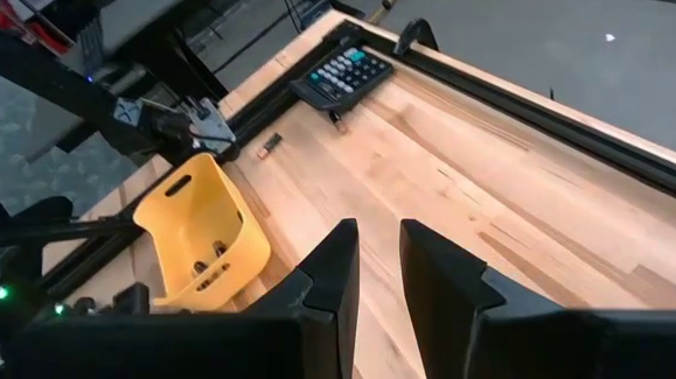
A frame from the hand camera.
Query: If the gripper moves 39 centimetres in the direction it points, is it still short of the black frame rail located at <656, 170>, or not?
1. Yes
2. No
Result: 2
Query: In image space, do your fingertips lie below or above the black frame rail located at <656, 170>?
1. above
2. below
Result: 2
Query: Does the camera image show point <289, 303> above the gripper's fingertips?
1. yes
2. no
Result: 2
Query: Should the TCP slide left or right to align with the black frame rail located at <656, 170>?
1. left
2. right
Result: 2
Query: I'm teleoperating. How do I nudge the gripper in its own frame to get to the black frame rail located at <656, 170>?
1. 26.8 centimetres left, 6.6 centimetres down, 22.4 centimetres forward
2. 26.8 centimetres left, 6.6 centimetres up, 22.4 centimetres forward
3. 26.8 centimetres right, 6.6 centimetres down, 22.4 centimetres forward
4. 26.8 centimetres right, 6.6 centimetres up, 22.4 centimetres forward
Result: 3
